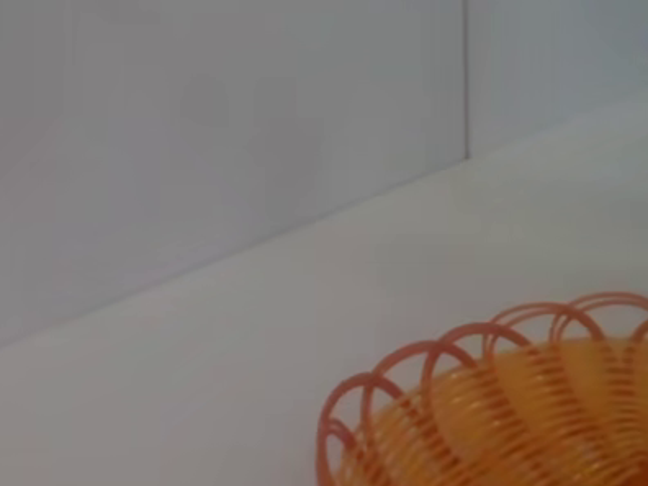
How far from the camera would you say the pale panelled wall seen at (x=172, y=49) is? Roughly is fine.
=> 19 in
How far into the scene is pixel (x=611, y=171), counting from the camera? Roughly is fine.
=> 26 in
Checking: how far is pixel (x=54, y=89) from my camera right now? Roughly is fine.
=> 18 in
